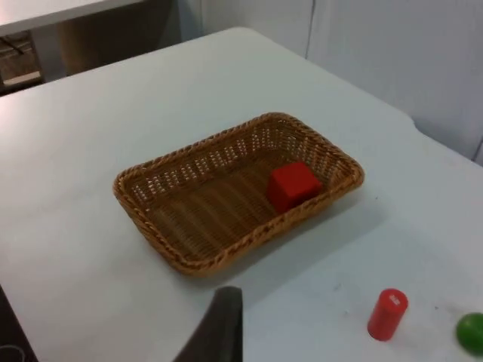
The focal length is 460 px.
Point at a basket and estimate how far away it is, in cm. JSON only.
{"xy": [195, 200], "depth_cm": 62.6}
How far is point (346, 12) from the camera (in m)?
0.832
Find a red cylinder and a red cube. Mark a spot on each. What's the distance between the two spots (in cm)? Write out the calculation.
Red cylinder: pixel (391, 305), depth ≈ 46.0 cm
Red cube: pixel (292, 182), depth ≈ 58.1 cm
Difference across the image ≈ 15.1 cm
Depth difference = 58.1 − 46.0 = 12.1 cm
Distance = √(difference across the image² + depth difference²) = √(15.1² + 12.1²) = 19.3 cm
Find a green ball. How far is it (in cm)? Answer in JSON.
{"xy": [470, 324], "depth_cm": 47.8}
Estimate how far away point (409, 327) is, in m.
0.510
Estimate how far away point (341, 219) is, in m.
0.628
